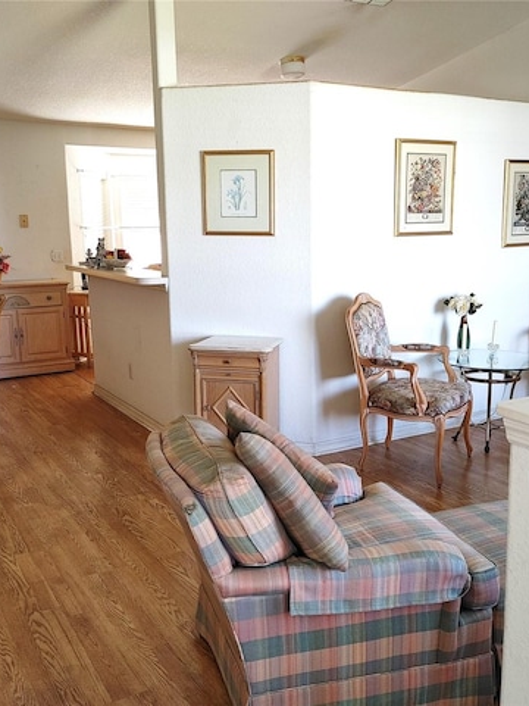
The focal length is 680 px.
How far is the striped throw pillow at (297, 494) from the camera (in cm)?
179.8
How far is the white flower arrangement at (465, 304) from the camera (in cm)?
454.5
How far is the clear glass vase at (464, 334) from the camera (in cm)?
455.9
